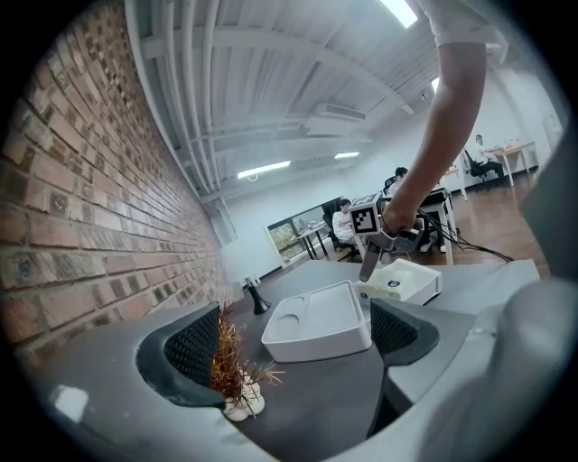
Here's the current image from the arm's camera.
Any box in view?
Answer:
Yes.
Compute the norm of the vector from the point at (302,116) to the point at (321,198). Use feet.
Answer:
It comes to 9.8 ft.
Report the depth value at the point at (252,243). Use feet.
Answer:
12.3 ft or so.
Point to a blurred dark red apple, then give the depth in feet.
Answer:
I don't see any blurred dark red apple in this image.
